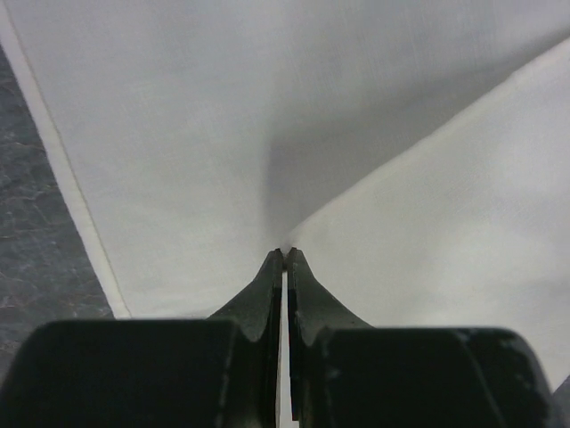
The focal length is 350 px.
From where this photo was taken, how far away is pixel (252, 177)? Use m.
0.19 m

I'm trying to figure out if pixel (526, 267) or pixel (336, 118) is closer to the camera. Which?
Pixel (336, 118)

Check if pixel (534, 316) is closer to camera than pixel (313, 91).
No

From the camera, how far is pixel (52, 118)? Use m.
0.18 m

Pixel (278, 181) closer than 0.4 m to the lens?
Yes

